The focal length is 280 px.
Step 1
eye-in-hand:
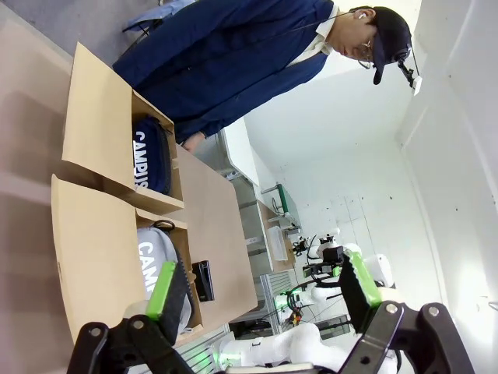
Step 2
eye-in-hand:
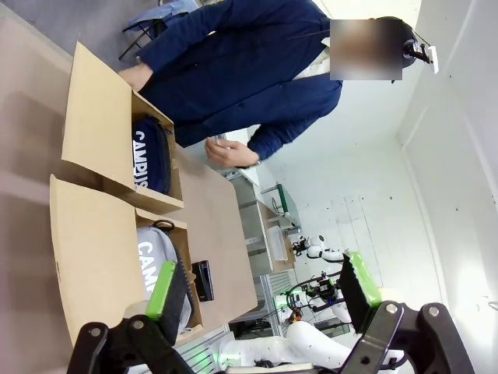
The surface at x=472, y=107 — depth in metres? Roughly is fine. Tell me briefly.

The camera is 1.86 metres from the surface at x=472, y=107.

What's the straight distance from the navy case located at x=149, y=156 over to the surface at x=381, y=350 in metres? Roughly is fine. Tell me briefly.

Just about 0.61 metres.

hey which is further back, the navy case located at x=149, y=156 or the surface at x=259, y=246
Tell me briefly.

Farther: the surface at x=259, y=246

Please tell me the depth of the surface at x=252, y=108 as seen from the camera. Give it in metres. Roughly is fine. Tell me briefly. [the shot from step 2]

The camera is 0.85 metres from the surface at x=252, y=108.

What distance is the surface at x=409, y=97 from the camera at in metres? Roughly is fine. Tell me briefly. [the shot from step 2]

Depth: 2.90 metres.

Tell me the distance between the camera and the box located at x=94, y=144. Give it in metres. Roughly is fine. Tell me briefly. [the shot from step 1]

0.39 metres from the camera.

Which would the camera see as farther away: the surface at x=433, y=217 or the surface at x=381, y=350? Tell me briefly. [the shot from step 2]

The surface at x=433, y=217 is farther.

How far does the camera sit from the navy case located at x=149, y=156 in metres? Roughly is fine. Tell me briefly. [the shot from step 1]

Somewhere near 0.61 metres.

